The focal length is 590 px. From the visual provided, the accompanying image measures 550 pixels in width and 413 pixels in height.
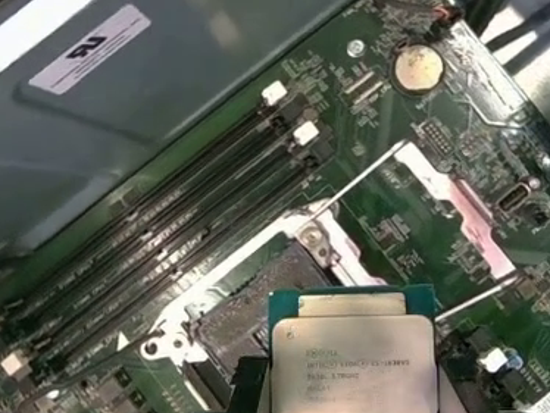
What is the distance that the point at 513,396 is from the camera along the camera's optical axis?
0.777 feet

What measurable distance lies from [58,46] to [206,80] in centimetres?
9.1

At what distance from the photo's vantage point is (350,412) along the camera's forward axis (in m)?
0.156

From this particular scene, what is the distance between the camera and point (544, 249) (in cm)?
23.8

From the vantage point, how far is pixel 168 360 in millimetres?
253

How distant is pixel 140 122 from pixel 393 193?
0.347ft

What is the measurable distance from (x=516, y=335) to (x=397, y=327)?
108 mm

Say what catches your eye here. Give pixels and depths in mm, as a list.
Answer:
- cpu cover (463,213): 240 mm

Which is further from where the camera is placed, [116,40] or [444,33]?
[444,33]

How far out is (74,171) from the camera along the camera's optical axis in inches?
8.29

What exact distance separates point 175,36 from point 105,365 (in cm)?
15.2

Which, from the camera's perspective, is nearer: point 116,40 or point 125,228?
point 116,40

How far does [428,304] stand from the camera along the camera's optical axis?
161 mm

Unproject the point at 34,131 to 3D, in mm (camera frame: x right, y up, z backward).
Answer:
(-65, 21, -161)

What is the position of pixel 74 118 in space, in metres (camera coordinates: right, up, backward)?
(-0.057, 0.025, -0.170)

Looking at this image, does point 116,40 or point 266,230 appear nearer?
point 116,40

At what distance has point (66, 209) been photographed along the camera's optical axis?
25.2 centimetres

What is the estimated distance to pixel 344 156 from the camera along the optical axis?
24.5 centimetres
